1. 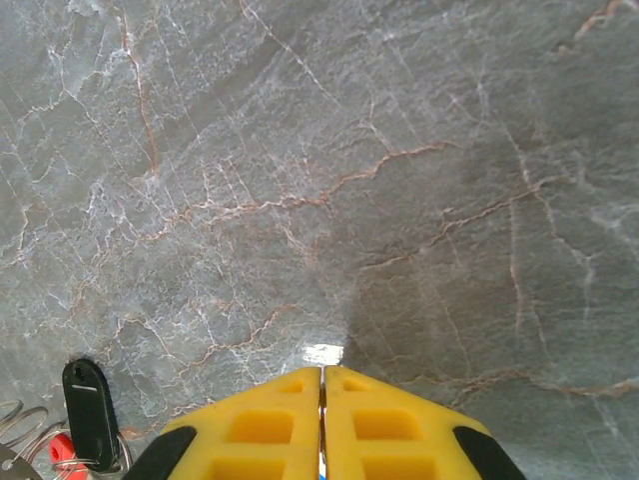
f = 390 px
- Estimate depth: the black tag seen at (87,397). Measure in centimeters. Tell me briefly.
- Somewhere near 15.5 cm.
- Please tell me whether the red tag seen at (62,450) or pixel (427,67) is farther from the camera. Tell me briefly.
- The red tag seen at (62,450), by depth.
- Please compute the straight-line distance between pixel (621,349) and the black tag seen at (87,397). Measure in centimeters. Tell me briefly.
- Around 17.7 cm.
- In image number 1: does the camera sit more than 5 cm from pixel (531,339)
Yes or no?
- yes
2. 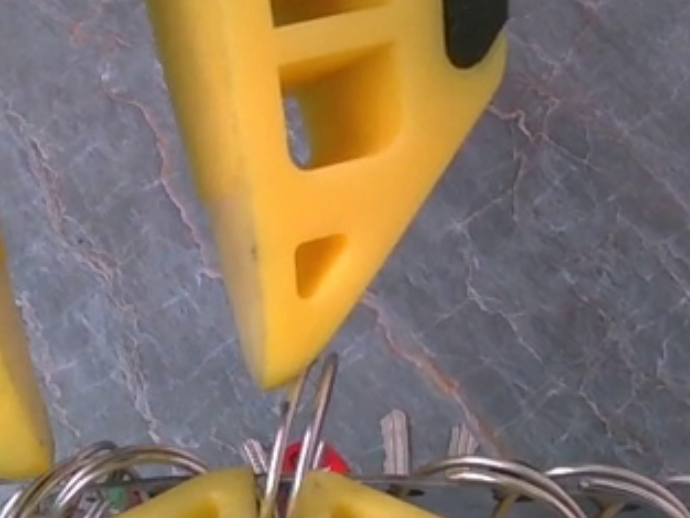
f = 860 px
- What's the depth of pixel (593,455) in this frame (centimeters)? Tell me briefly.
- 26.3 cm from the camera.
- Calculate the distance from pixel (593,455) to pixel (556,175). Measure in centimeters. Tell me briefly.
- Estimated: 9.9 cm.
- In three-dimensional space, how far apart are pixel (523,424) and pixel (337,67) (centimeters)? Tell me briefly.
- roughly 20.8 cm
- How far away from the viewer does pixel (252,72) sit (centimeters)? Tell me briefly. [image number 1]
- 9.1 cm.
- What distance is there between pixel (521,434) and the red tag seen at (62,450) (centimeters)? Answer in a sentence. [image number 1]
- They're about 19.7 cm apart.
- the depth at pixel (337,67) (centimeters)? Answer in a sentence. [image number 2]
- It's roughly 7.8 cm from the lens.
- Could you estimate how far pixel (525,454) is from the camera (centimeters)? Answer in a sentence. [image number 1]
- That's 8.4 cm.
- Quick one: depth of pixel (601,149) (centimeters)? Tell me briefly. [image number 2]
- 31.4 cm.
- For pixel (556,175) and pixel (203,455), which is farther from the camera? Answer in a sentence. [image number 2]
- Pixel (556,175) is farther.
